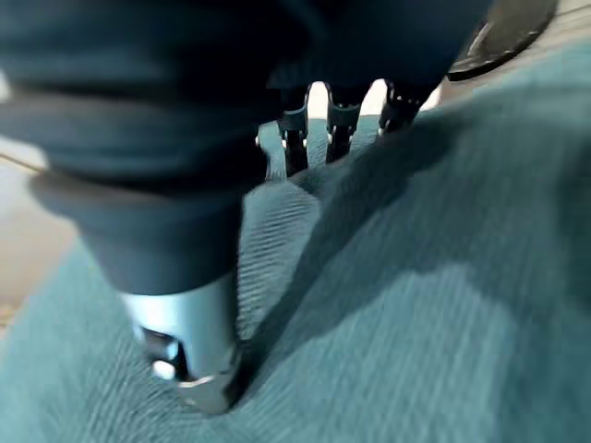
How far into the scene is point <340, 49>, counting from the camera in centimeters?
7.5 centimetres

How far into the scene is point <223, 322>, counting from the camera in centimeters?
7.2 centimetres

How far into the scene is point <219, 425>, counting from the camera in centimeters?
8.3 centimetres

How far into the scene is point <169, 412>, counting from the camera in centimeters?
9.3 centimetres

How far into the scene is point <513, 272>, counting from the camera in centimeters?
7.4 centimetres

How far into the scene is point <510, 281>, counting from the camera in centimeters?
7.4 centimetres

How distant is point <169, 412> from point <510, 281> in centimeters?
10.6 centimetres

Quick one: depth of point <217, 294> in centimeters?
6.5 centimetres

